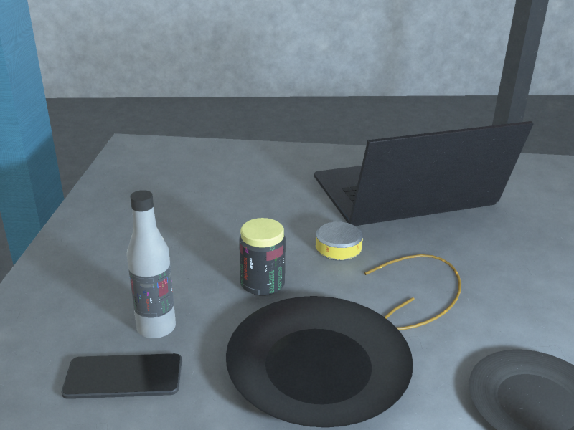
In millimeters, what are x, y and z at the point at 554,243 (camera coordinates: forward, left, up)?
(1228, -504, -53)

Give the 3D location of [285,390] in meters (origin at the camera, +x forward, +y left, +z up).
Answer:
(0.892, 0.002, -0.241)

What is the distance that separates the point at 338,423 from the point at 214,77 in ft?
12.06

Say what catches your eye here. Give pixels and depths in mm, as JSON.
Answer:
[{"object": "phone", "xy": [123, 376], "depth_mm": 905}]

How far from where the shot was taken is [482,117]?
4103 millimetres

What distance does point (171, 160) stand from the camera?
4.928ft

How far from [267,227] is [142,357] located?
28.1 centimetres

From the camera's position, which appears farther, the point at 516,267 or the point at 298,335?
the point at 516,267

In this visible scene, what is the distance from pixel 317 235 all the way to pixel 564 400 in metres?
0.48

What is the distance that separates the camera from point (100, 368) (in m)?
0.92

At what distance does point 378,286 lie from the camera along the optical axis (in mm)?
1105

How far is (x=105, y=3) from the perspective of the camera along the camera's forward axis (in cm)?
398.6

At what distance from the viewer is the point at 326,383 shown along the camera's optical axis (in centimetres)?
90.5

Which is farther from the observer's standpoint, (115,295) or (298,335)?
(115,295)

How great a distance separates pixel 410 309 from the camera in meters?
1.05

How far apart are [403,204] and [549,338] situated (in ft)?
1.25

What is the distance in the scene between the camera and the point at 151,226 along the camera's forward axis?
35.64 inches

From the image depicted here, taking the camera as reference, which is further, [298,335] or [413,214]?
[413,214]
